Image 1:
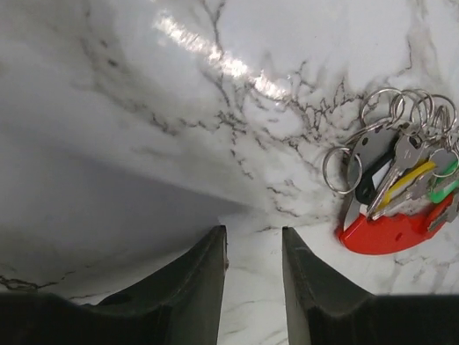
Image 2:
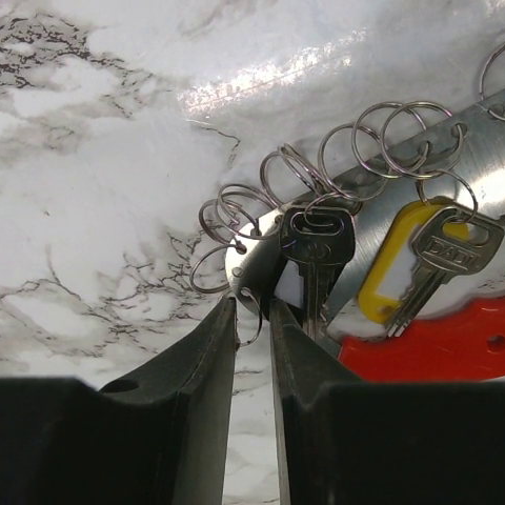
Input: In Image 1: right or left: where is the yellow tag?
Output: right
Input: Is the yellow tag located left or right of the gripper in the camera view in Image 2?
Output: right
